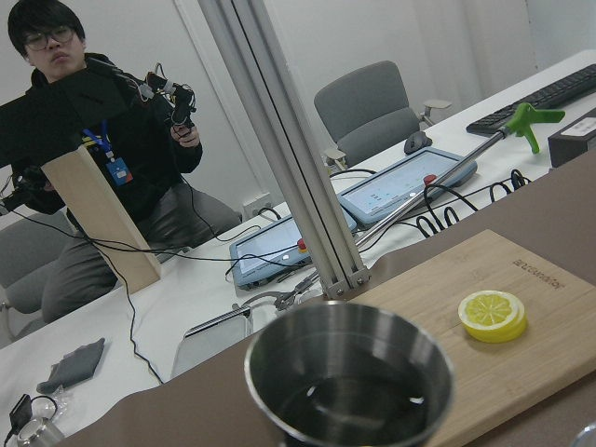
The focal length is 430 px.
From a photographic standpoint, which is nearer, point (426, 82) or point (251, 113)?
point (251, 113)

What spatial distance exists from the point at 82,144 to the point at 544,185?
3.286 feet

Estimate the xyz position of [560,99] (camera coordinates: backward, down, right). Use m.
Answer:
(-1.148, -0.338, 0.696)

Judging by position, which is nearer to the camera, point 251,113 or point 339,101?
point 251,113

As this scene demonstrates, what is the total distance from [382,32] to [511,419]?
2449 millimetres

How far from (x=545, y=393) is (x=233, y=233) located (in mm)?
970

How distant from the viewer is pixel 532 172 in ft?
2.999

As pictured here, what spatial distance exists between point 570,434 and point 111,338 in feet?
3.053

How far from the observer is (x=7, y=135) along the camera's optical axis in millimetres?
971

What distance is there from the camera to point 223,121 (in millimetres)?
2367

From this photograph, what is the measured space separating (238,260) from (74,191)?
0.440 metres

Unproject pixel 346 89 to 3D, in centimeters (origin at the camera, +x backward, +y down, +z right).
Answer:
(-199.4, -62.7, 22.2)

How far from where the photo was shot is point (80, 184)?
1.054 m

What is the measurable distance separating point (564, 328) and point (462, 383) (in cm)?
11.5

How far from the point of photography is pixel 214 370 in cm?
58.5

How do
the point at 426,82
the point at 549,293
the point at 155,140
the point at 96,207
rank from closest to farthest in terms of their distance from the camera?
the point at 549,293 < the point at 96,207 < the point at 155,140 < the point at 426,82

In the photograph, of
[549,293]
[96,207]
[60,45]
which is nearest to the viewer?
[549,293]

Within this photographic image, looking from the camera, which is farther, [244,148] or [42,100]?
[244,148]

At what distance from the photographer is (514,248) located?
0.553 metres

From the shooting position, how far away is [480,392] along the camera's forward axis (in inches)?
15.69

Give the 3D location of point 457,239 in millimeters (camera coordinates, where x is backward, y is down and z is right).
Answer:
(-635, 20, 233)

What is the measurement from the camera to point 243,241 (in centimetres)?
109.3

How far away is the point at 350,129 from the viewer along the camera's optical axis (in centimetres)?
206.0
